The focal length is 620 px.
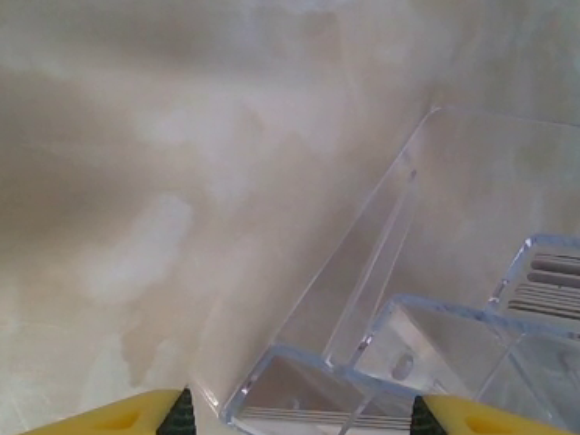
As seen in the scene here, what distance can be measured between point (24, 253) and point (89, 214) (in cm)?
1.3

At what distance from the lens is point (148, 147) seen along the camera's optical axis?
11.9 centimetres

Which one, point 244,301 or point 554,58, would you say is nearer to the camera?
point 244,301

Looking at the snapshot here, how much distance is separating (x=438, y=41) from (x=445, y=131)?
26mm

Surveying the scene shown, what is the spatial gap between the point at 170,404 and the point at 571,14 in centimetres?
19.3

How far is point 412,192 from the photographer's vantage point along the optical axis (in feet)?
0.576

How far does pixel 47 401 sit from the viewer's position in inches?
4.72

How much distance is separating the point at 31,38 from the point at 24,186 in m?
0.025

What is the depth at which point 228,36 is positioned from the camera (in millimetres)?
124

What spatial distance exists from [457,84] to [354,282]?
0.213ft

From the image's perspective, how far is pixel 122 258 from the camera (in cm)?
12.2

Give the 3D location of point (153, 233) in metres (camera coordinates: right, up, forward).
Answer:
(-0.028, -0.003, 0.125)

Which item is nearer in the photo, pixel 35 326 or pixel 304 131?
pixel 35 326

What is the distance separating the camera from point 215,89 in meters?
0.126

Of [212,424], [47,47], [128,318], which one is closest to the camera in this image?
[47,47]

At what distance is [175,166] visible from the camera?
124 mm

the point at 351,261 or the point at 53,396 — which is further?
the point at 351,261

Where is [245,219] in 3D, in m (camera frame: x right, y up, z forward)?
(-0.010, 0.000, 0.140)

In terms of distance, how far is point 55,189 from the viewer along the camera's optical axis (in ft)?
0.361

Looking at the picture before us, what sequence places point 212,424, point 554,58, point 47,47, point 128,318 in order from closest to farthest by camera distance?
point 47,47 < point 128,318 < point 212,424 < point 554,58

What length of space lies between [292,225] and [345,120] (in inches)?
1.14

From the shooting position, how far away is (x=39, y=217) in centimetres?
10.9

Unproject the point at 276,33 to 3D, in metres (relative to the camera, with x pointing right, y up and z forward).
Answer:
(-0.003, 0.040, 0.132)
